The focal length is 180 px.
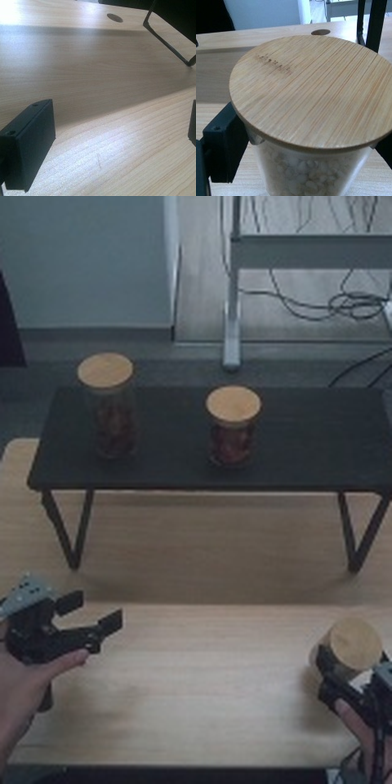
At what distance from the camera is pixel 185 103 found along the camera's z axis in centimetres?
30.7

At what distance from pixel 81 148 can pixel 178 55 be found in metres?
0.37

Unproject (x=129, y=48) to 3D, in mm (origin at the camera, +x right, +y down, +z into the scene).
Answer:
(69, -108, 385)

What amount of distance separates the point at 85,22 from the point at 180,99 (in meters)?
0.27

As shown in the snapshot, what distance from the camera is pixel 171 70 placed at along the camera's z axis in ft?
1.23

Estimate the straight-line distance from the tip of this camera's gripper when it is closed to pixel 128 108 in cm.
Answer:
14.4

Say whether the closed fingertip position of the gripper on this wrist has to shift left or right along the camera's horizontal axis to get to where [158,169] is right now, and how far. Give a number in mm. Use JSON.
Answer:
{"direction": "right", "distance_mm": 53}

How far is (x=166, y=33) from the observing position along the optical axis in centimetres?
53.4

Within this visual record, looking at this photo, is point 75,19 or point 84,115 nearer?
point 84,115

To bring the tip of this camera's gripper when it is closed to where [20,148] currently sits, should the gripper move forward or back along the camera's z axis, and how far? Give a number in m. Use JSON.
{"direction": "back", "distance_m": 0.047}

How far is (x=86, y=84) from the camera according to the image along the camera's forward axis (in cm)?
26.0

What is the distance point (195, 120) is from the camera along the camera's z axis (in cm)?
9.2

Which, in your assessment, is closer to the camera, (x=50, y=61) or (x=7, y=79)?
(x=7, y=79)

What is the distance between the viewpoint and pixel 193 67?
0.42 metres

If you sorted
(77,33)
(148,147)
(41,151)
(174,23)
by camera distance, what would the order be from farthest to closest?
(174,23), (77,33), (148,147), (41,151)

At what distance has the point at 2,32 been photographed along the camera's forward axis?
0.944 feet

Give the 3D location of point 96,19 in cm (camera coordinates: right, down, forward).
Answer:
(-0.3, -19.4, 44.1)

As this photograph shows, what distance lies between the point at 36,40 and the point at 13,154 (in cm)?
27.0

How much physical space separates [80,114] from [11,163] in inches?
6.07

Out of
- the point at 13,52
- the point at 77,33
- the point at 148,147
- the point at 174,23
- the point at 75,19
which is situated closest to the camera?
the point at 148,147

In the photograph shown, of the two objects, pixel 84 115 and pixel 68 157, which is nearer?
pixel 68 157

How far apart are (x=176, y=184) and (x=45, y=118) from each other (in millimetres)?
177

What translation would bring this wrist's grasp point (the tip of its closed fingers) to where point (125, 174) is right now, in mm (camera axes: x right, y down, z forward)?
(13, 72, 70)

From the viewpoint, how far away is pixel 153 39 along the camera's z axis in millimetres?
464

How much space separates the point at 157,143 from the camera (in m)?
0.23

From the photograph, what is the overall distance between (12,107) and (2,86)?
3.4cm

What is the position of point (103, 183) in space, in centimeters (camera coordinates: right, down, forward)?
(0.5, 8.2, 17.0)
